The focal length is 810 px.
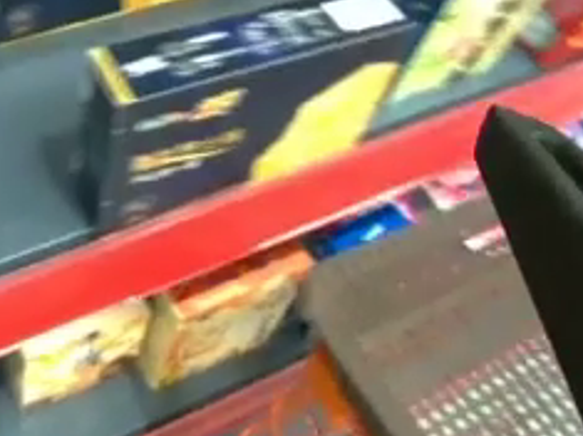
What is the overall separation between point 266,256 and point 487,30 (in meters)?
0.34

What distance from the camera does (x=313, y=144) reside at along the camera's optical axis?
46.7 centimetres

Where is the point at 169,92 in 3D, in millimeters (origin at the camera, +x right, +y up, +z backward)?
(-53, 54, -352)

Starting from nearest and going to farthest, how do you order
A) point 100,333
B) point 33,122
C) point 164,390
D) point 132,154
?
point 132,154
point 33,122
point 100,333
point 164,390

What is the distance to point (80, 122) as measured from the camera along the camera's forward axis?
47.3cm

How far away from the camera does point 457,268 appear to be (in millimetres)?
622

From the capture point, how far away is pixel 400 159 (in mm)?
541

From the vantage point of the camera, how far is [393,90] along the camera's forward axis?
52.6cm

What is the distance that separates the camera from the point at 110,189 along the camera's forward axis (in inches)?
15.45

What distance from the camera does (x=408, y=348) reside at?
2.036 feet

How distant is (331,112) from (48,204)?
16.1 centimetres

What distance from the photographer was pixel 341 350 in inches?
20.55

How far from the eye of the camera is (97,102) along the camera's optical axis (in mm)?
364

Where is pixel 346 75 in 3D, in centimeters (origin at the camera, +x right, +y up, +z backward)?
(2.6, 7.2, -42.4)

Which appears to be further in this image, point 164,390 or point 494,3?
point 164,390

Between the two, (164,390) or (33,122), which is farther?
(164,390)

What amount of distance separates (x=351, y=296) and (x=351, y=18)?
210 mm

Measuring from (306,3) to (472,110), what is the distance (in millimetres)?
194

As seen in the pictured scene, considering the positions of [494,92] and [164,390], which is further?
[164,390]

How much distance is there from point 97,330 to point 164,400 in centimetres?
19.4

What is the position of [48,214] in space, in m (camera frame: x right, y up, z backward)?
(-0.132, 0.001, -0.428)

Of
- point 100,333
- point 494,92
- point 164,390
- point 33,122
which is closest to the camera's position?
point 33,122

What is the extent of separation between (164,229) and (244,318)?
42.1 cm
